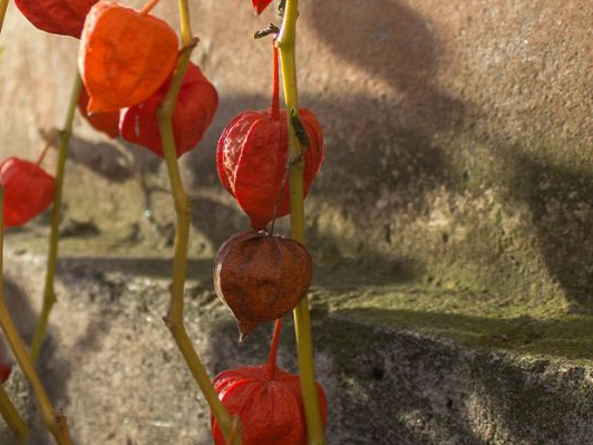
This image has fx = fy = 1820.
(1) Can the hand, opened 2.3 centimeters, get around the brown dried husk located at (261, 277)? Return a boolean.
Solution: false
(2) Which is closer to where the photo was taken from, the green stem located at (59, 194) or the brown dried husk located at (261, 277)?
Solution: The brown dried husk.
